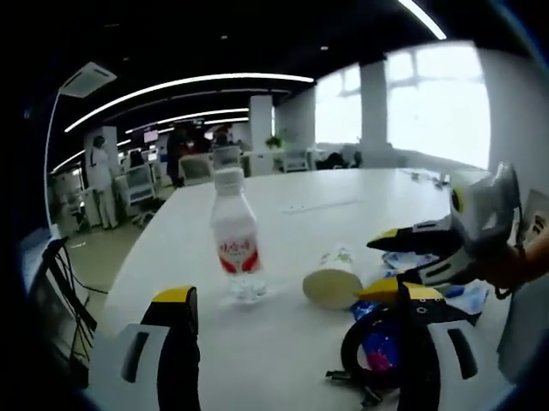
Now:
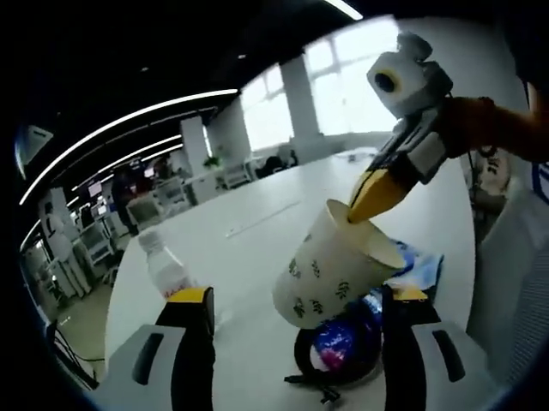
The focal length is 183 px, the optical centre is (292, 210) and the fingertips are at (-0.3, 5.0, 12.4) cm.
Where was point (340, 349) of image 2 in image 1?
[386, 352]
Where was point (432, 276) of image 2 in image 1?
[478, 306]
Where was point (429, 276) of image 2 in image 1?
[475, 304]
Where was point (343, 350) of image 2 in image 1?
[388, 353]
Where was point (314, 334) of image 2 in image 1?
[364, 333]
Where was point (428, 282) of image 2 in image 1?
[474, 310]
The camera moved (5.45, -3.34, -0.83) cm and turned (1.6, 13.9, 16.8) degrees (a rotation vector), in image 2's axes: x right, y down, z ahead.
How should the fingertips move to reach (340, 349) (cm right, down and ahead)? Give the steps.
In image 1: (386, 352)
Lens distortion: too large to triangulate
Estimated depth ≈ 14.9 cm
Right of the camera ≈ 5.2 cm
Down from the camera ≈ 15.0 cm
Offset = (right, down, depth) − fingertips = (5.2, 15.0, 14.9) − (-0.3, 5.0, 12.4) = (5.5, 10.0, 2.5) cm
Between the fingers? no
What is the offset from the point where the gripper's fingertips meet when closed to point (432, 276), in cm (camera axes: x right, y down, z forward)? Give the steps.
In image 1: (478, 306)
Lens distortion: too large to triangulate
Estimated depth ≈ 19.0 cm
Right of the camera ≈ 19.9 cm
Down from the camera ≈ 9.4 cm
Offset = (right, down, depth) − fingertips = (19.9, 9.4, 19.0) − (-0.3, 5.0, 12.4) = (20.2, 4.4, 6.6) cm
Between the fingers? no
